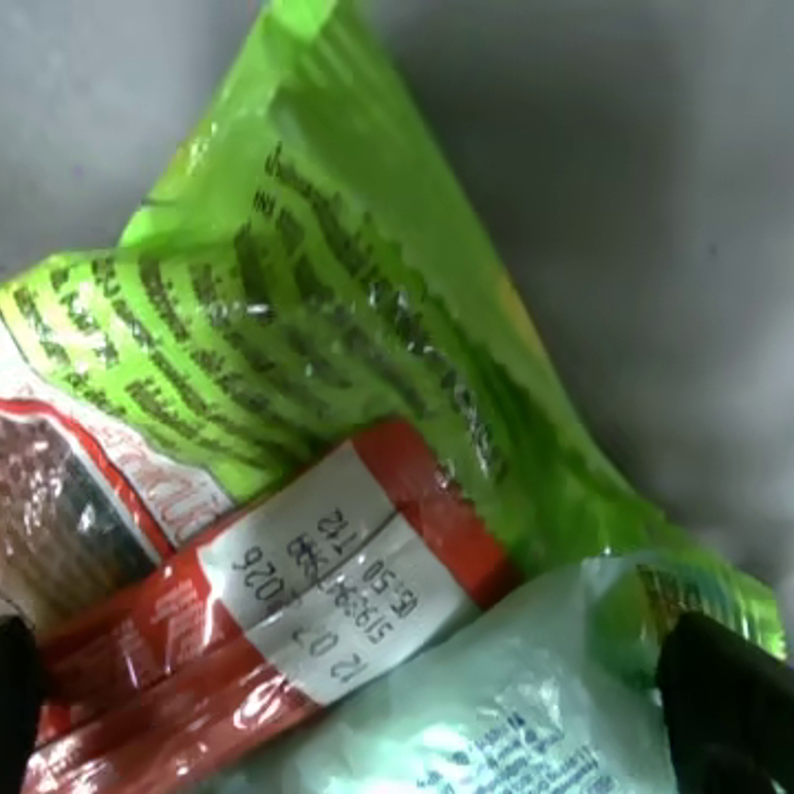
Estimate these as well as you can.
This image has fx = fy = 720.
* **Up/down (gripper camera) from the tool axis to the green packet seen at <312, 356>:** up
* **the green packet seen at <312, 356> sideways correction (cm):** left by 0.4
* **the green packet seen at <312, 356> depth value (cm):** 7.4
